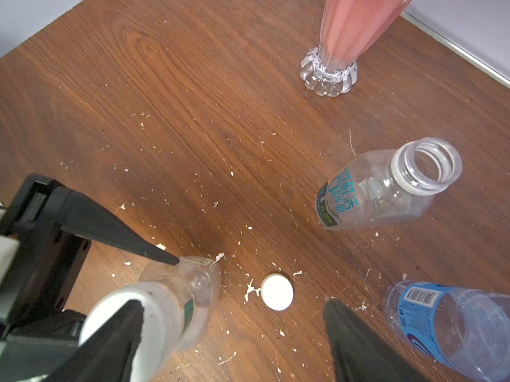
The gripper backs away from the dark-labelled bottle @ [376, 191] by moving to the left.
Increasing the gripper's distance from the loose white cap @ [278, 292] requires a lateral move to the left.
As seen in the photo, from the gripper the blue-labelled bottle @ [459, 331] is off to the right.
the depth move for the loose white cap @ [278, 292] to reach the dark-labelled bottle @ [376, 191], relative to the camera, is closer
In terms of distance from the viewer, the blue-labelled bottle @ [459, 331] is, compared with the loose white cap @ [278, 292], closer.
